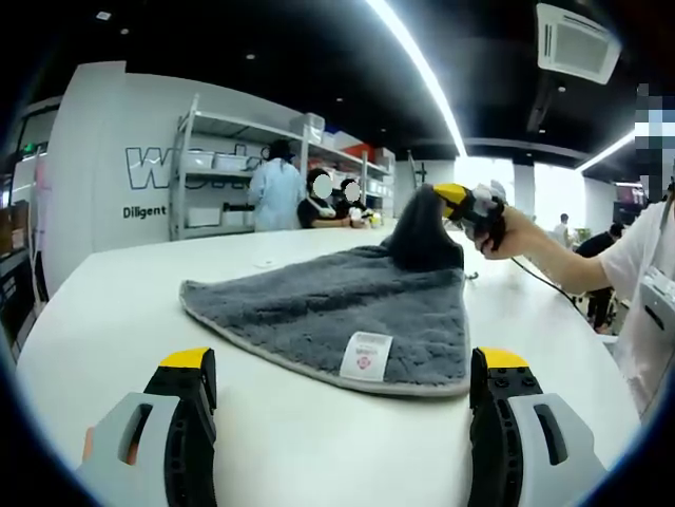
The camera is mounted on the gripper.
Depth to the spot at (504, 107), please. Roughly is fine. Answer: 233 centimeters.
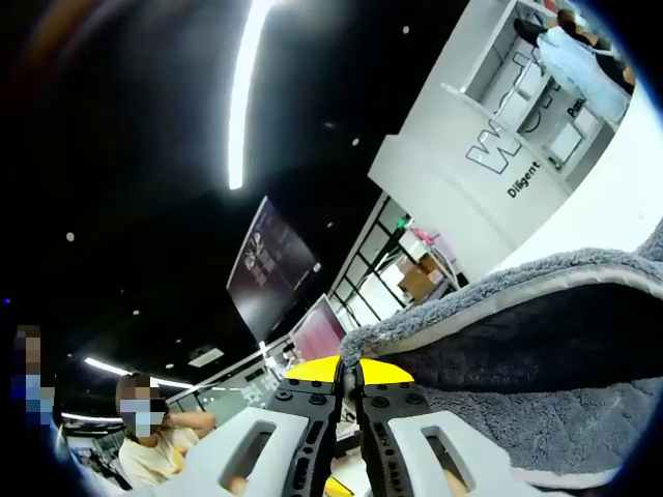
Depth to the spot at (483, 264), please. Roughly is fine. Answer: 218 centimeters.
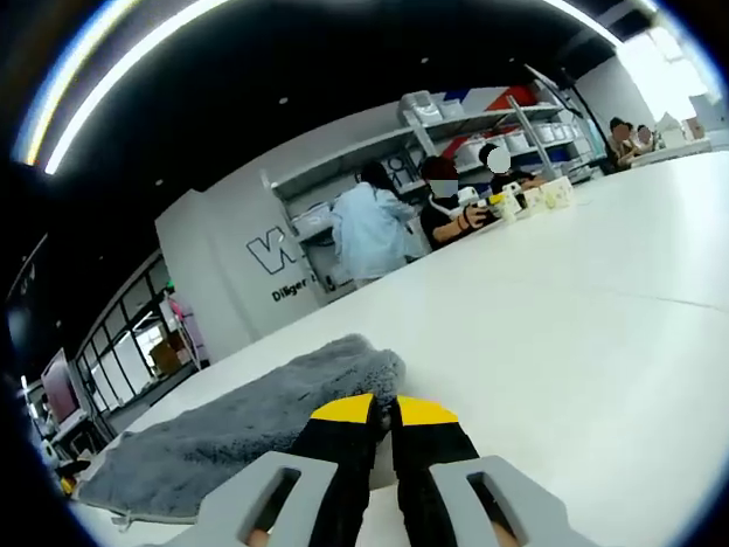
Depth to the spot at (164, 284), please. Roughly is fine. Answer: 289 centimeters.
